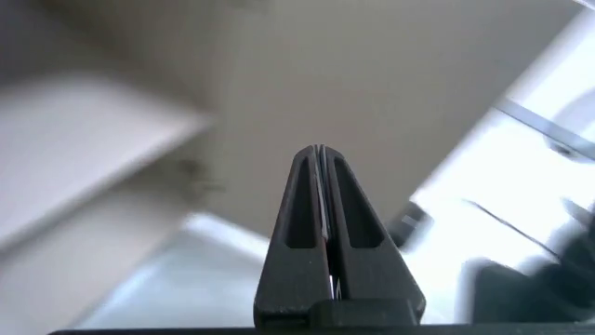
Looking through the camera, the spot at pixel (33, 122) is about 40 centimetres away.
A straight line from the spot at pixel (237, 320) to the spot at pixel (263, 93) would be 51 centimetres long.
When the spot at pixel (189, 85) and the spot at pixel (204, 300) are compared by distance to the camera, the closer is the spot at pixel (189, 85).
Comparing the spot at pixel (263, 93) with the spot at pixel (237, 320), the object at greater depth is the spot at pixel (237, 320).
